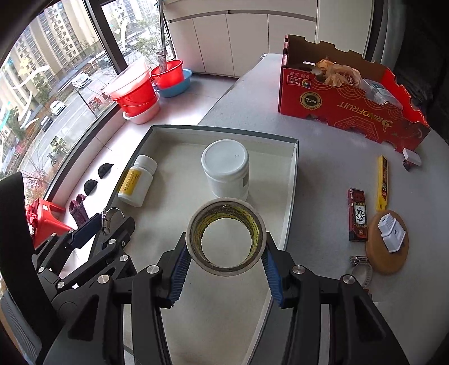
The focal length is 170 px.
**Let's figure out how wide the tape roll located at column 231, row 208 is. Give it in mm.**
45mm.

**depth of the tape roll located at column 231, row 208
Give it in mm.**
110mm.

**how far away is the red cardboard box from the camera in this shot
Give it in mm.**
191mm.

